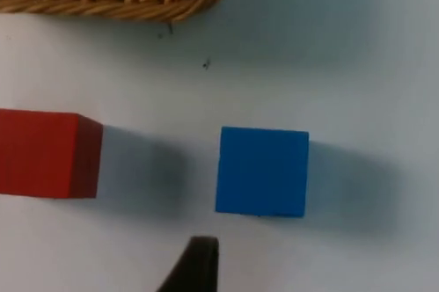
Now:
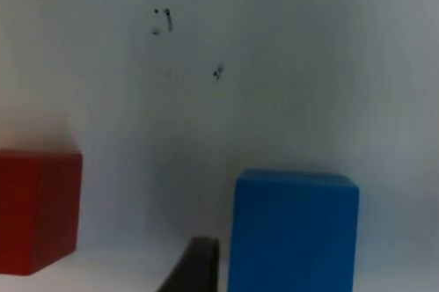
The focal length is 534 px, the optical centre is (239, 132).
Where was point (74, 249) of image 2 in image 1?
[95, 195]
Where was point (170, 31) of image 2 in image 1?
[171, 33]
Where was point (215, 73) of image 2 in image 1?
[205, 65]
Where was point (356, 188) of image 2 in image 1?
[307, 132]
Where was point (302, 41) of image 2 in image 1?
[269, 41]
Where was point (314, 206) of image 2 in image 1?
[277, 145]
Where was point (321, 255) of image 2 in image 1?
[282, 179]
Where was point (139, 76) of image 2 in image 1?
[147, 66]
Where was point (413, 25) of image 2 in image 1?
[349, 31]
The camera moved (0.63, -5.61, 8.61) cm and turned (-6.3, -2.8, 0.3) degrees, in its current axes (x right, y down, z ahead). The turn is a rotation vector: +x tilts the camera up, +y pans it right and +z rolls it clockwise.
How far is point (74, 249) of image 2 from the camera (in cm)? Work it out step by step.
In image 1: (95, 195)
Lens distortion: small
Without the rotation = (95, 195) rotated by (6.3, 2.8, -0.3) degrees = (124, 136)
Disparity in y = 136 − 249 = -113 px
Pixels from centre = 136 − 132 = 4 px
Depth = (focal length × move down − pixels from centre × move ahead) ÷ disparity = (534 × (-5.61) − 4 × 8.61) ÷ (-113) = (-2995.74 − 34.44) ÷ (-113) = -3030.18 ÷ (-113) = 26.8 cm
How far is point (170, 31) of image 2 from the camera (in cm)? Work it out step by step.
In image 1: (171, 33)
Lens distortion: small
Without the rotation = (171, 33) rotated by (6.3, 2.8, -0.3) degrees = (195, -28)
Disparity in y = -28 − 31 = -59 px
Pixels from centre = -28 − 132 = -160 px
Depth = (focal length × move down − pixels from centre × move ahead) ÷ disparity = (534 × (-5.61) − (-160) × 8.61) ÷ (-59) = (-2995.74 − (-1377.6)) ÷ (-59) = -1618.14 ÷ (-59) = 27.4 cm
